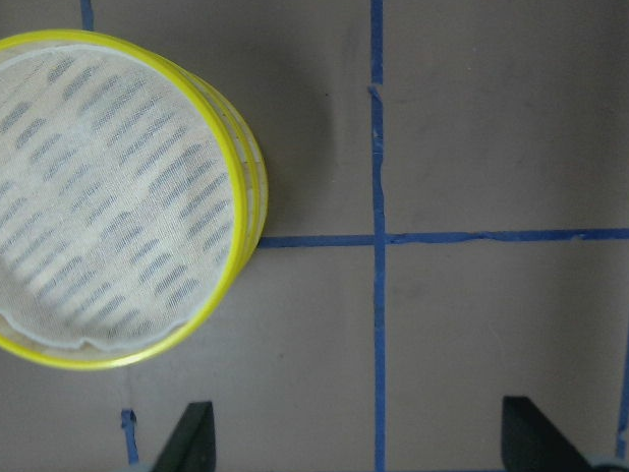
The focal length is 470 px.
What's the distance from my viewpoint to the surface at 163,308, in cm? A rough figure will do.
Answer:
35 centimetres
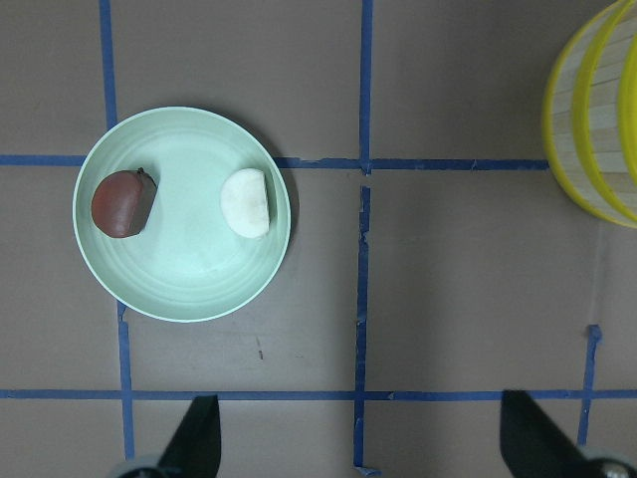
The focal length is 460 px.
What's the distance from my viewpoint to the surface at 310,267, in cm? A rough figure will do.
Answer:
46 centimetres
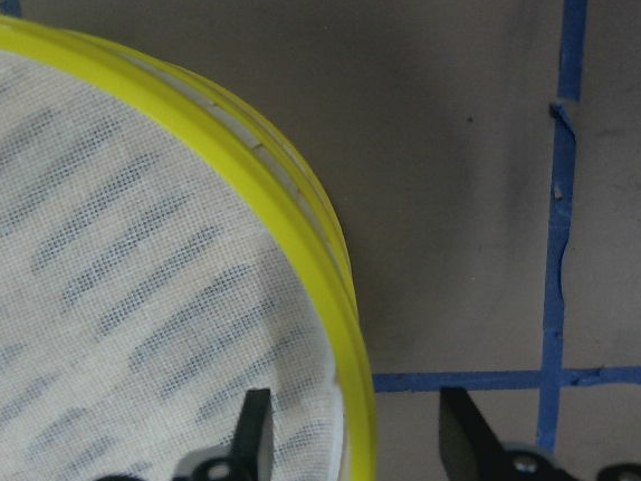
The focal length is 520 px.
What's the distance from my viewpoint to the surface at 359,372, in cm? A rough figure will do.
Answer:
13 centimetres
